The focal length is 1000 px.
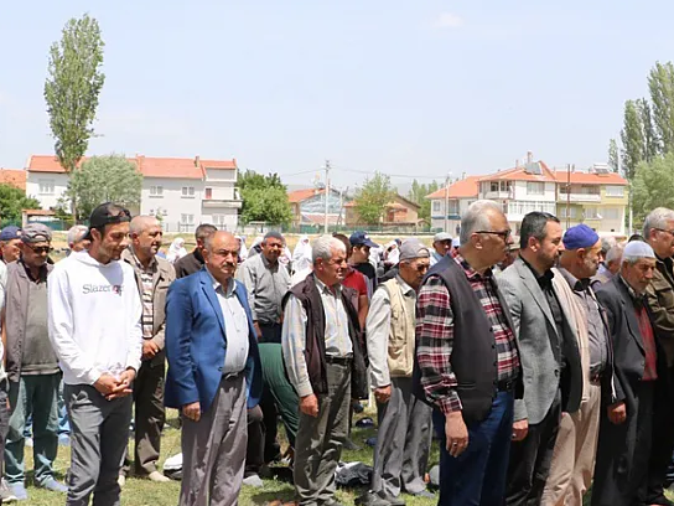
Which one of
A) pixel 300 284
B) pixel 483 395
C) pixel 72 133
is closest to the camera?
pixel 483 395

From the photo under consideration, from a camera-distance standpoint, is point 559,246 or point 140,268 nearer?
point 559,246

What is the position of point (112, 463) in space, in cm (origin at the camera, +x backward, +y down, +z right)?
(-614, 125, -131)

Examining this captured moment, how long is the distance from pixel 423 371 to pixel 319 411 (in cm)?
224

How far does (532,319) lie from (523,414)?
1.77ft

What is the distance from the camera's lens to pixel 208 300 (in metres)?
6.49

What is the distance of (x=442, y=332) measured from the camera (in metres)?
5.13

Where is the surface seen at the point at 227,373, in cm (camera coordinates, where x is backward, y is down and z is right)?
(-663, 78, -70)

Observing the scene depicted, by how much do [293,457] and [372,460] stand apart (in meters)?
1.02

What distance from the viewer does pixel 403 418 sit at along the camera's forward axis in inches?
309

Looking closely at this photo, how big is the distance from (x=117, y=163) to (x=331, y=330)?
7098 centimetres

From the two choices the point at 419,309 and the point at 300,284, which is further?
the point at 300,284

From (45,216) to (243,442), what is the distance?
72578mm

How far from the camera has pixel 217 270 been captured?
6.53 meters

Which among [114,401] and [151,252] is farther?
[151,252]

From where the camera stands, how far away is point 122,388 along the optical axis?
594 centimetres

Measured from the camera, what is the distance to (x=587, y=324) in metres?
6.41

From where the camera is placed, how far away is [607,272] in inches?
291

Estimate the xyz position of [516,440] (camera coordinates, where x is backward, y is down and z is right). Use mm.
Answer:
(-5618, 1073, 1018)

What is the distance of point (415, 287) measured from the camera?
312 inches

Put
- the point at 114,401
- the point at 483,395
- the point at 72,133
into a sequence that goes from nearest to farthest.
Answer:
the point at 483,395
the point at 114,401
the point at 72,133

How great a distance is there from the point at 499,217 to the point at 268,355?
351 cm

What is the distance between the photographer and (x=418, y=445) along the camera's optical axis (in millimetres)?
8098
